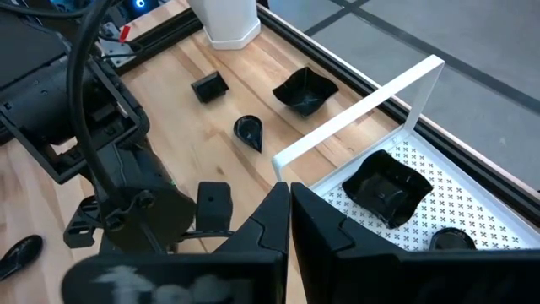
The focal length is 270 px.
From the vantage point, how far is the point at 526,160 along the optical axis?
1222mm

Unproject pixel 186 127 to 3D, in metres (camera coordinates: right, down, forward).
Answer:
(-0.156, -0.045, 0.520)

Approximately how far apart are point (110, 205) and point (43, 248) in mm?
377

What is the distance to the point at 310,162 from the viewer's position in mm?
439

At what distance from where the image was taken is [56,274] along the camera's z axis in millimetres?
411

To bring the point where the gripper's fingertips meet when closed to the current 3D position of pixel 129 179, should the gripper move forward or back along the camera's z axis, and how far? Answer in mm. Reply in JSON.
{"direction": "forward", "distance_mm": 80}

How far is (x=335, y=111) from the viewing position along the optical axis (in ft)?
1.577

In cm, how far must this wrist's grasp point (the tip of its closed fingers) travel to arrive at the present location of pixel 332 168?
33.0

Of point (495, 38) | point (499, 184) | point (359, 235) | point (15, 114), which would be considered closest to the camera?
point (359, 235)

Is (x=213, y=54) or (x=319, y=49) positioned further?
(x=213, y=54)

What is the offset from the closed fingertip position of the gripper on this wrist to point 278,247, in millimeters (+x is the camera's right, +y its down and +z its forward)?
(-8, 2, -50)

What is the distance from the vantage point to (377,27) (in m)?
1.815

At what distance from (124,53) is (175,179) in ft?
1.148

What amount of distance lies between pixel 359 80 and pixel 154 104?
0.403 m

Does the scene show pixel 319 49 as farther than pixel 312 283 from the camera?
Yes

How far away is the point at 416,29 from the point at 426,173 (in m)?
1.731

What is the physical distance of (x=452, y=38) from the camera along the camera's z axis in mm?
1664

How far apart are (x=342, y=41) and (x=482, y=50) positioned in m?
0.801

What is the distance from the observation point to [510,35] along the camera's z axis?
1607 millimetres

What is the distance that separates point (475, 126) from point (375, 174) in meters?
1.298

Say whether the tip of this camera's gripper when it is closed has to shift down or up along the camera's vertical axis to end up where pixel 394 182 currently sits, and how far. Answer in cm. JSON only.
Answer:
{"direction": "down", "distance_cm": 2.6}

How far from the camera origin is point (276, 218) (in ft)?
0.243

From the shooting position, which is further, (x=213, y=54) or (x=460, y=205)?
(x=213, y=54)

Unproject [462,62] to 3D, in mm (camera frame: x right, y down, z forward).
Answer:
(1114, -508, 1562)

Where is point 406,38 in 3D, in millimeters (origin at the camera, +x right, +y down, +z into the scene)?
(868, -708, 1723)

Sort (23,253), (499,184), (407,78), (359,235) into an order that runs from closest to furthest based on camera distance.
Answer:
(359,235), (407,78), (499,184), (23,253)

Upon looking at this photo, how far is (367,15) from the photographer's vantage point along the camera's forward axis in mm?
1891
